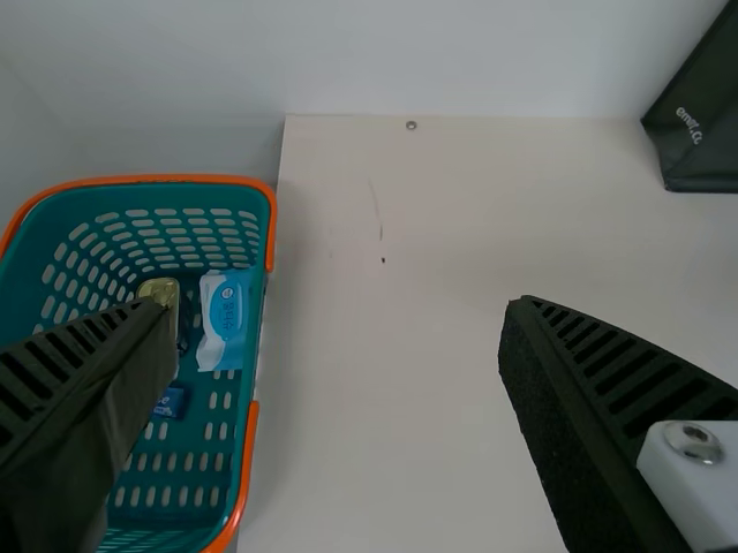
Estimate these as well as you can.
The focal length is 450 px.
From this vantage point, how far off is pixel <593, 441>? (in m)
Roughly 0.072 m.

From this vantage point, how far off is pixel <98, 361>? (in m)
Roughly 0.086 m.

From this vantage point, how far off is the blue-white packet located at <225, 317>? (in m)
Roughly 0.562 m.

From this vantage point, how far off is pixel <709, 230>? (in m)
Roughly 0.530 m.

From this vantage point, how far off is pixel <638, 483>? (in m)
Roughly 0.064 m.

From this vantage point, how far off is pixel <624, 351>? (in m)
Roughly 0.087 m.

